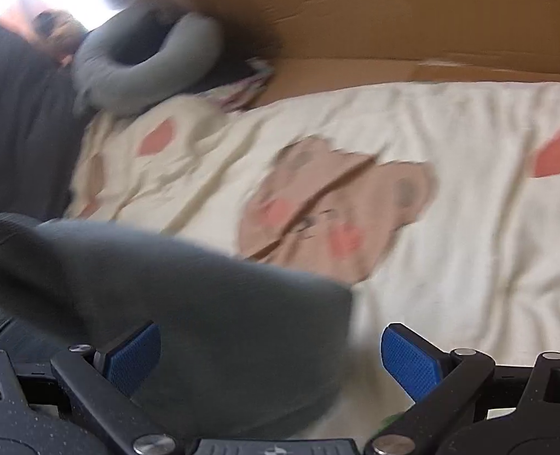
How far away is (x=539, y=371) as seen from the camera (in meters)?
0.08

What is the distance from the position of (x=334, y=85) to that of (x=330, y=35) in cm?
10.3

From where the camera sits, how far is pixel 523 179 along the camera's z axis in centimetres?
31.8

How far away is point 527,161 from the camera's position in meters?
0.33

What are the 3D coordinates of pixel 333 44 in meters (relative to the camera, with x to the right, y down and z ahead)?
(0.091, -0.314, 0.647)

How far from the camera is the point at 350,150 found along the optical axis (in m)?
0.46

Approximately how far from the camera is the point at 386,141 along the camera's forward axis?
0.44 metres

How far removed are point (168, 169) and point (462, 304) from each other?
18.80 inches

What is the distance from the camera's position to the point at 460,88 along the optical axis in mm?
431

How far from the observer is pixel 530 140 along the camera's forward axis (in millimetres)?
336

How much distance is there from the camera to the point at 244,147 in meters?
0.56

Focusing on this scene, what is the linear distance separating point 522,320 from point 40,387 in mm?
290

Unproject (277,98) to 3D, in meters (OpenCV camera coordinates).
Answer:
(-0.004, -0.220, 0.676)

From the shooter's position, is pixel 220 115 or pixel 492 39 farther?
pixel 220 115

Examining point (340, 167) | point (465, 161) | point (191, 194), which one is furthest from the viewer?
point (191, 194)

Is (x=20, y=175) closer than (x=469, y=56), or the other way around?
(x=469, y=56)

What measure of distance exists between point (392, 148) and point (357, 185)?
0.195 ft

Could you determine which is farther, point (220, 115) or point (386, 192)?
point (220, 115)

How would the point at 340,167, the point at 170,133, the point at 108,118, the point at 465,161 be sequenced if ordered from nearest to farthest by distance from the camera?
the point at 465,161 < the point at 340,167 < the point at 170,133 < the point at 108,118

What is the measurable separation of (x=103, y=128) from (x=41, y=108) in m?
0.15

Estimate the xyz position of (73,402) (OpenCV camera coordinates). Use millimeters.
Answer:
(-43, 37, 72)

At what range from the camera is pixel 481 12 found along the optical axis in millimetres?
399

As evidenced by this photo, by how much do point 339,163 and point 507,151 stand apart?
0.19 meters
